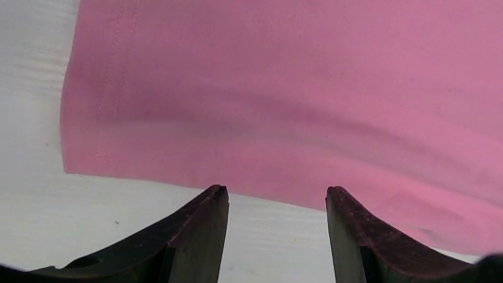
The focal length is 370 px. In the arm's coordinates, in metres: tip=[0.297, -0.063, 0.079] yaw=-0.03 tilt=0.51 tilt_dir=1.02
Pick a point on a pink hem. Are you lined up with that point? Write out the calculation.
Pink hem: at (268, 138)
Going straight down, the gripper lands at: (247, 128)
Offset right in the picture ≈ 0.012 m
Offset up in the picture ≈ -0.008 m
Picture right, in the arm's axes = (cos(yaw), sin(yaw)) = (cos(-0.03), sin(-0.03)) = (1.000, -0.030)
Picture up, in the arm's axes = (-sin(yaw), cos(yaw)) = (0.030, 1.000)
Move = offset right × picture right + offset up × picture up = 0.012 × (1.000, -0.030) + (-0.008) × (0.030, 1.000) = (0.012, -0.008) m
New position = tip + move = (0.297, -0.063) + (0.012, -0.008) = (0.309, -0.071) m
Length of the move = √(0.012² + (-0.008)²) = 0.014 m
Lined up (within 0.02 m)? 0.014 < 0.02, so yes
